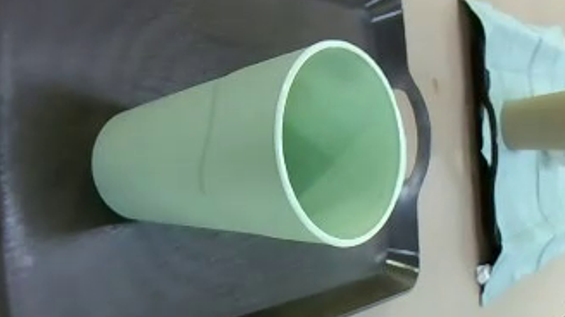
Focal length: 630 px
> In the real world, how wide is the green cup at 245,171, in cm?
7.4
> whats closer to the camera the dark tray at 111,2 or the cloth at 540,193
dark tray
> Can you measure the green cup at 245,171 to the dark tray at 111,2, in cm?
18.3
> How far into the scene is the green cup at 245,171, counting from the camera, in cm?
24.0
